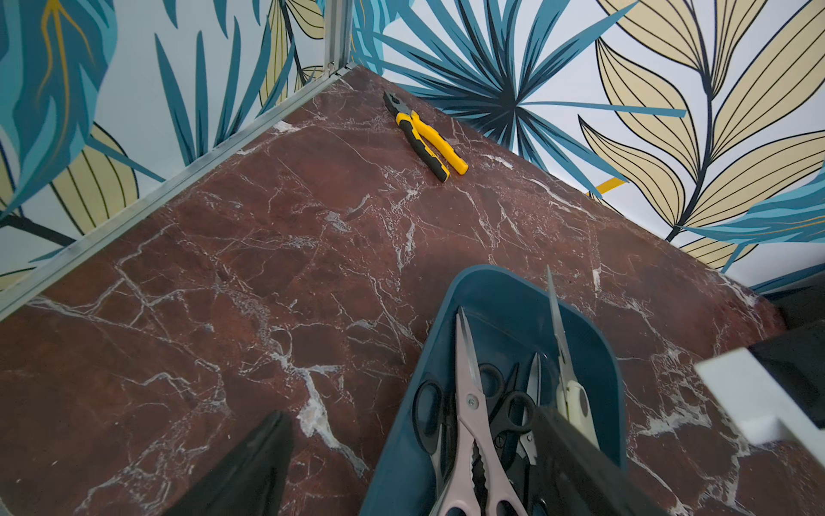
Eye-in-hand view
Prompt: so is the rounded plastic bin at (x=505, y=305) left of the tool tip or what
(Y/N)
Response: N.

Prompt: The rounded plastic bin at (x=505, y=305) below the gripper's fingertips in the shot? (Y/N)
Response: N.

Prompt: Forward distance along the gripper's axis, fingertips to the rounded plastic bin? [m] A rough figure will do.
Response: 0.17

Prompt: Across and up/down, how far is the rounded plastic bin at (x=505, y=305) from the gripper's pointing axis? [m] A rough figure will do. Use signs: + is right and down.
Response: [0.09, 0.08]

